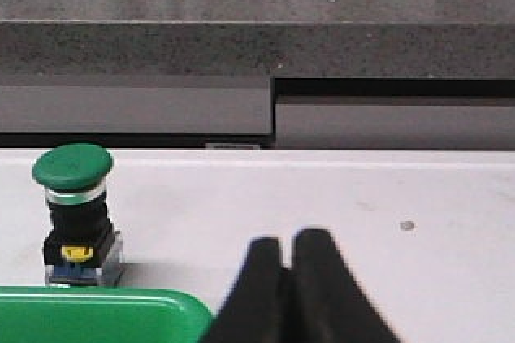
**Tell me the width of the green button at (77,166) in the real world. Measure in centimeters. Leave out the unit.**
3.7

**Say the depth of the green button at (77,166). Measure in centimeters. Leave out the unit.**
38.9

